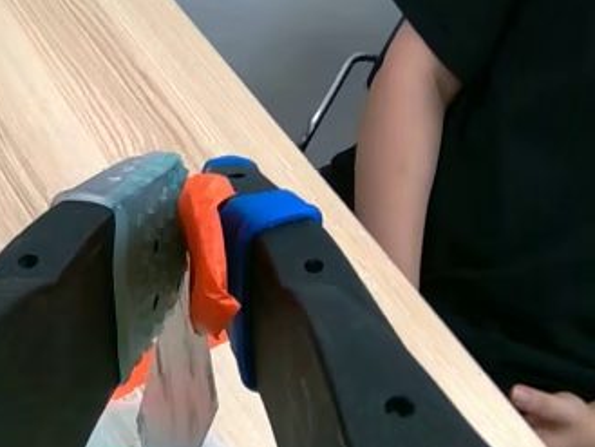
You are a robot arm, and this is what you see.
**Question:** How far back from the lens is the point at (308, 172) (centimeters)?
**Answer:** about 55.9 cm

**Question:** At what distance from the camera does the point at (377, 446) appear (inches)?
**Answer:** about 2.5 in

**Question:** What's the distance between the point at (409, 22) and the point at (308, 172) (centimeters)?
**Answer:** about 22.5 cm

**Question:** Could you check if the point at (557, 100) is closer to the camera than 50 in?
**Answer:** yep

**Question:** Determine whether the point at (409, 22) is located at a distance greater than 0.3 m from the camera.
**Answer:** yep

